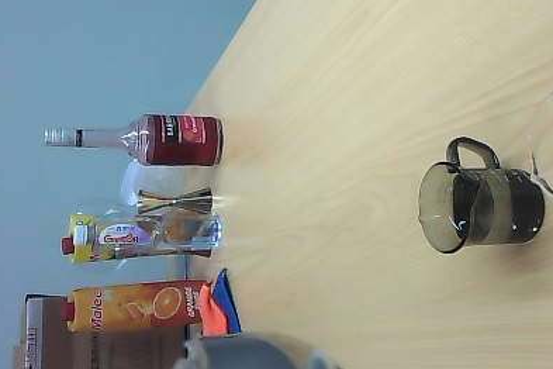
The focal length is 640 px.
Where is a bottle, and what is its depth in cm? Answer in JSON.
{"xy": [156, 138], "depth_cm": 110.2}
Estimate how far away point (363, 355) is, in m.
0.636
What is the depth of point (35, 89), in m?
2.292
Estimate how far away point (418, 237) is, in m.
0.554
